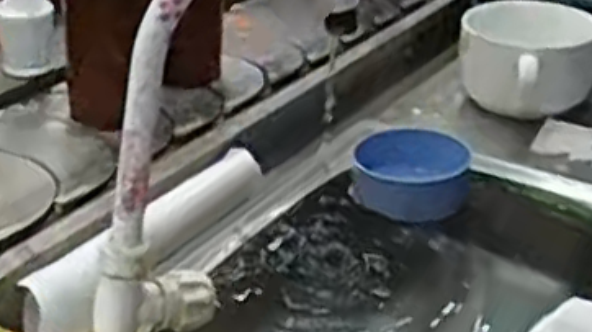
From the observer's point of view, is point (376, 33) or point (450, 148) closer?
point (450, 148)

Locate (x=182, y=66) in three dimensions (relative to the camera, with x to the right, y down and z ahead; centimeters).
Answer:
(-12.5, -11.0, 106.1)

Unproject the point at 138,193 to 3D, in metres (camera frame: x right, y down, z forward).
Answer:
(-0.101, 0.018, 0.619)

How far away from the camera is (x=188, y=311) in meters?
0.658

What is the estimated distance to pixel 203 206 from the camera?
2.901 feet

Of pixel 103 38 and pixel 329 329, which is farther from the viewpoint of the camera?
pixel 103 38

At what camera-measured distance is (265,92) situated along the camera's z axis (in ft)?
3.298

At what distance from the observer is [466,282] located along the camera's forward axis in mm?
833

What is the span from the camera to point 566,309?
720 mm

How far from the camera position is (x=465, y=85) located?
106.8cm

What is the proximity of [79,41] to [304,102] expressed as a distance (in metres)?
0.223

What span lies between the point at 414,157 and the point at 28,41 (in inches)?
15.93

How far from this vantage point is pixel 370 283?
79.2cm

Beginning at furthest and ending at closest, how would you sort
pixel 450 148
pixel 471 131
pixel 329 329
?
pixel 471 131
pixel 450 148
pixel 329 329

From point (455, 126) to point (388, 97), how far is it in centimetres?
10.2

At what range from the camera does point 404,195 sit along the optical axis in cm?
90.1

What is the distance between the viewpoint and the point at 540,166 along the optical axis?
0.945 meters

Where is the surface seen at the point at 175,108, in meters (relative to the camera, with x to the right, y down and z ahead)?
(-0.122, -0.058, 0.982)

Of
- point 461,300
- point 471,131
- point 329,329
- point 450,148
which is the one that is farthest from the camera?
point 471,131

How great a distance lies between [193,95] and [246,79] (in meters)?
0.063

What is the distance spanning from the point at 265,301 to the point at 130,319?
13.3 cm

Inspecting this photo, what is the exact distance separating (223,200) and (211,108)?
0.154 meters

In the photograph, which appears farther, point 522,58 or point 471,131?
point 471,131
